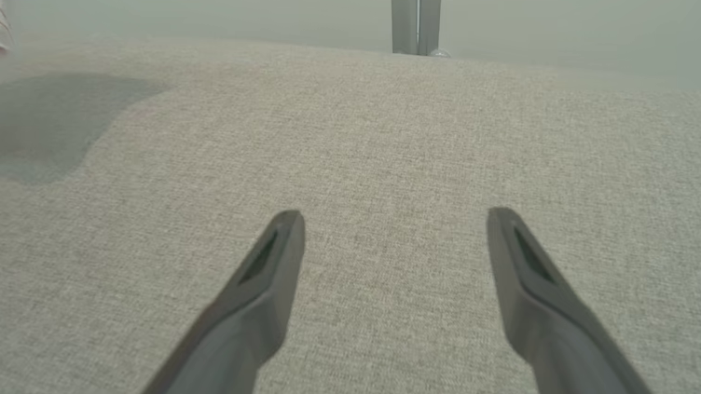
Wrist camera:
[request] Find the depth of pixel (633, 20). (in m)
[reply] 0.573 metres.
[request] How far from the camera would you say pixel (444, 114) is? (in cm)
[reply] 29.6 centimetres.
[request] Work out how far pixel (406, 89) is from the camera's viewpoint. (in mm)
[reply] 330 millimetres.
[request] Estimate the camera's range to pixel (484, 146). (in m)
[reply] 0.265 metres.
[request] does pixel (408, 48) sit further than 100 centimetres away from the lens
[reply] No.
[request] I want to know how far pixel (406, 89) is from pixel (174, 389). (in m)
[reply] 0.291 metres.
